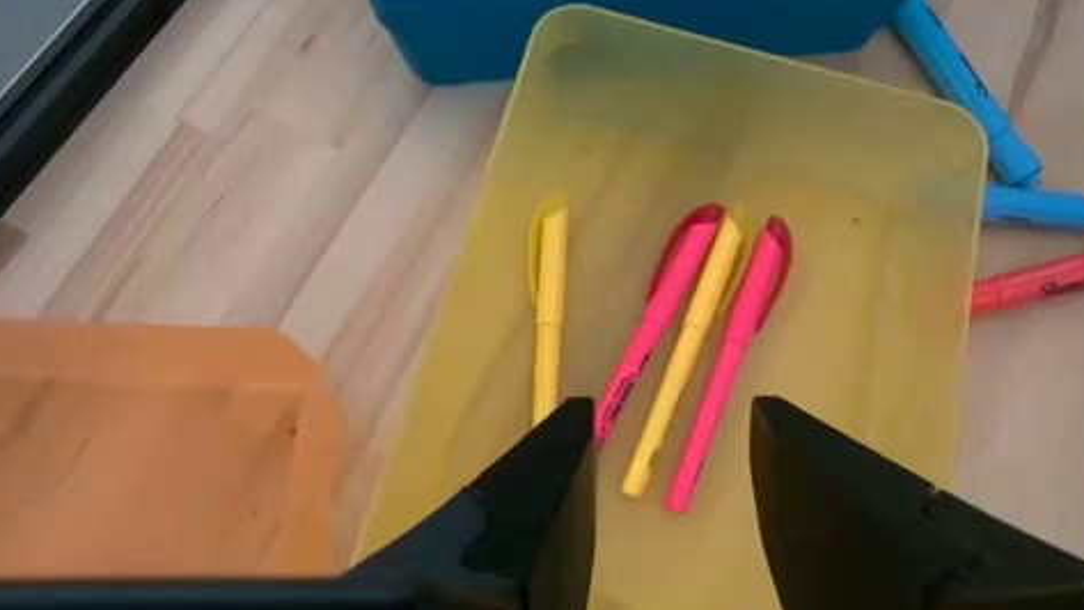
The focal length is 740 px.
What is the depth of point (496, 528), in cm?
6.7
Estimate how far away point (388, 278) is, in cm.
32.9
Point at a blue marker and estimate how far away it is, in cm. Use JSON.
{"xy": [922, 33], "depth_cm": 37.3}
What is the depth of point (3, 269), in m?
0.317
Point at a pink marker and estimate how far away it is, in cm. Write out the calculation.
Position in the image: (771, 262)
Opposite edges: (677, 512), (785, 224)
Span in pixels = √((785 − 677)² + (512 − 224)²) = 308 px
Physical span ≈ 13.6 cm
Distance = focal length × physical span ÷ span in pixels = 740 × 13.6 ÷ 308 = 32.7 cm
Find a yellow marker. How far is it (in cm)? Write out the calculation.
Position in the image: (713, 280)
Opposite edges: (628, 495), (737, 222)
Span in pixels = √((737 − 628)² + (495 − 222)²) = 294 px
Physical span ≈ 12.8 cm
Distance = focal length × physical span ÷ span in pixels = 740 × 12.8 ÷ 294 = 32.2 cm
